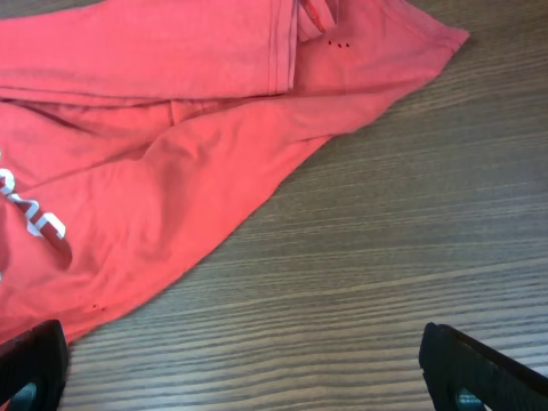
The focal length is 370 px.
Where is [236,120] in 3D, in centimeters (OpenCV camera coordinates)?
(-2.9, -6.4, 28.0)

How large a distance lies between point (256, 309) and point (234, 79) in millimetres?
182

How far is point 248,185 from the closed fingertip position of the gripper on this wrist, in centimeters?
20.0

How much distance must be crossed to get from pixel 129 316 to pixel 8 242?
4.74 inches

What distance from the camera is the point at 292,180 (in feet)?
0.955

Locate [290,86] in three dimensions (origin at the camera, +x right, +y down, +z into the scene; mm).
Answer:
(12, -90, 281)

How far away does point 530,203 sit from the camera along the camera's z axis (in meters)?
0.273

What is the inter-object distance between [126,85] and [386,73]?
20.7cm

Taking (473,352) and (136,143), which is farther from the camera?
(136,143)

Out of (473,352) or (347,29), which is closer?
(473,352)

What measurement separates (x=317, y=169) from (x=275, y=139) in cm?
4.0

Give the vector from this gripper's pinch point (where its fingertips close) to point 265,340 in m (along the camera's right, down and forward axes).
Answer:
(-0.001, 0.071, 0.194)

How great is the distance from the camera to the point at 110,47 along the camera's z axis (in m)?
0.307

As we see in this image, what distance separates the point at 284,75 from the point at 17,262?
26.6 centimetres

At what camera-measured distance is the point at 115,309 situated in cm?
29.6

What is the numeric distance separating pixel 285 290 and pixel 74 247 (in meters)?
0.175

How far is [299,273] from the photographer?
0.288 metres

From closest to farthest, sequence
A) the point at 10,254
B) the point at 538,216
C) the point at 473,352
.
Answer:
the point at 473,352, the point at 538,216, the point at 10,254

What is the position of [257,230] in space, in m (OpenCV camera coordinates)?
(-0.014, 0.019, 0.293)

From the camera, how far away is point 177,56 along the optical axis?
0.982ft

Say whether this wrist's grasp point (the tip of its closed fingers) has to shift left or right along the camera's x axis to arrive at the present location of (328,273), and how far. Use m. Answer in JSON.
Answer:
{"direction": "right", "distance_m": 0.047}

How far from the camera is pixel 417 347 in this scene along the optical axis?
0.908ft

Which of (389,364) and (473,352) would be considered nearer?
(473,352)

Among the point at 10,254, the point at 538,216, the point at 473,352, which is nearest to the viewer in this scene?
the point at 473,352

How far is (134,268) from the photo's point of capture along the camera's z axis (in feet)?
0.943

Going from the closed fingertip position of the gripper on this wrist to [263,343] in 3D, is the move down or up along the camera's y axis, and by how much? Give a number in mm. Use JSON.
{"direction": "down", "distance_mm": 73}

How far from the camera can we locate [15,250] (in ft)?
0.970
